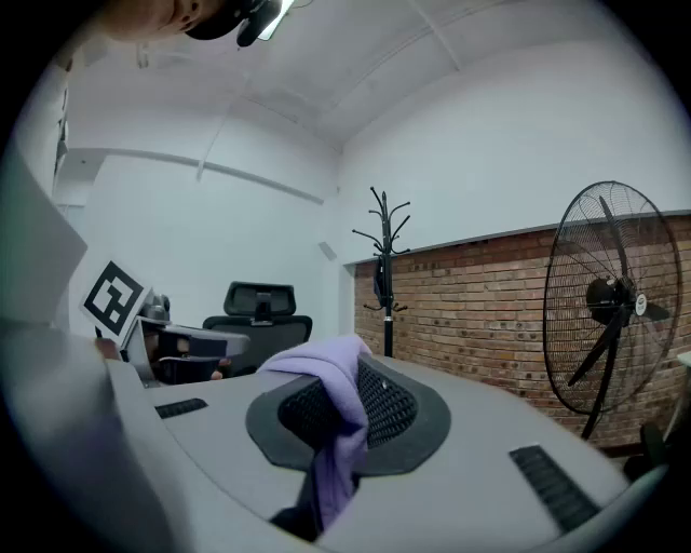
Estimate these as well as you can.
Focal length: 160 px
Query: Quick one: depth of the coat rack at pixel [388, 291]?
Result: 876 mm.
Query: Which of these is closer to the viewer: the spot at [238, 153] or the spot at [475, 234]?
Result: The spot at [475, 234].
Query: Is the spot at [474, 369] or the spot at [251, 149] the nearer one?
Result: The spot at [474, 369].
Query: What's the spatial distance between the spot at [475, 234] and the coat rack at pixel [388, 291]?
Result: 589 mm.
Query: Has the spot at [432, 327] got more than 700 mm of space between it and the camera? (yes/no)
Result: Yes.
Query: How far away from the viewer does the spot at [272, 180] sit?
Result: 1328 mm.
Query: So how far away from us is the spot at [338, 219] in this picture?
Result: 1760 mm.
